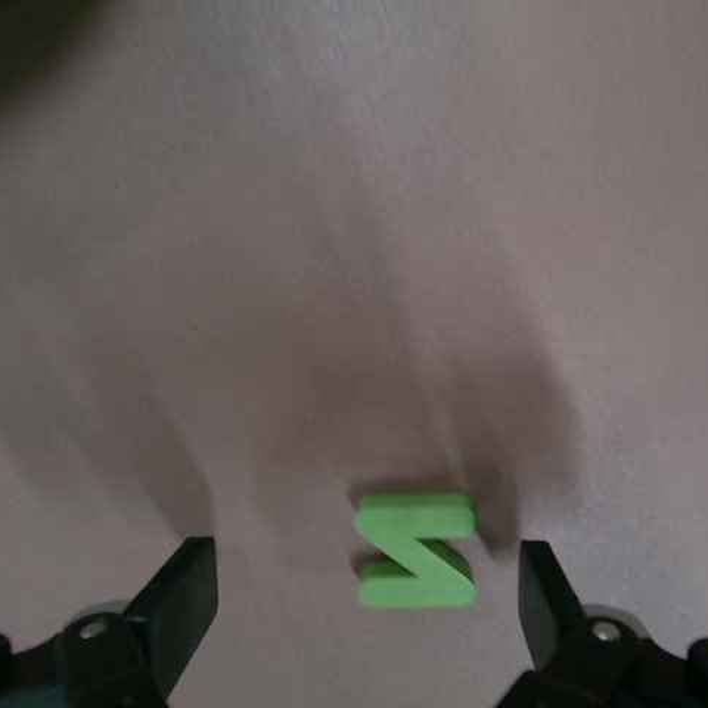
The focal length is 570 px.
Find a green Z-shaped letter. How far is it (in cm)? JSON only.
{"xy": [422, 575], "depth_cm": 15.5}
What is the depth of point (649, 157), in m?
0.140
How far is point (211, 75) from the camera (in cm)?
13.8
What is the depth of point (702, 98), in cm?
13.7
